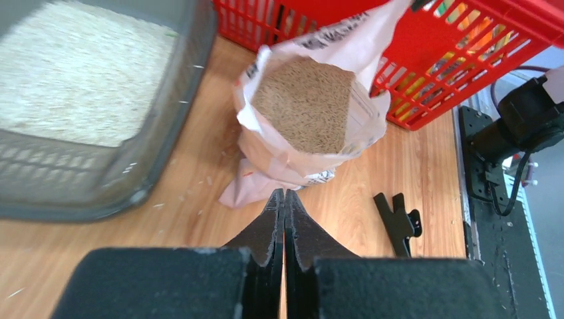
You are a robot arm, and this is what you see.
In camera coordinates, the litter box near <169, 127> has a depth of 29.8 cm.
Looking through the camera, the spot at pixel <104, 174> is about 24.7 cm away.
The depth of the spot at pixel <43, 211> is 23.4 cm.
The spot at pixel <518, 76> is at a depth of 67.6 cm.
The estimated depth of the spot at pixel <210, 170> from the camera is 36.2 cm.
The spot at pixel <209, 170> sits 36.2 cm from the camera.
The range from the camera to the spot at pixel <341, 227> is 37.4 cm.
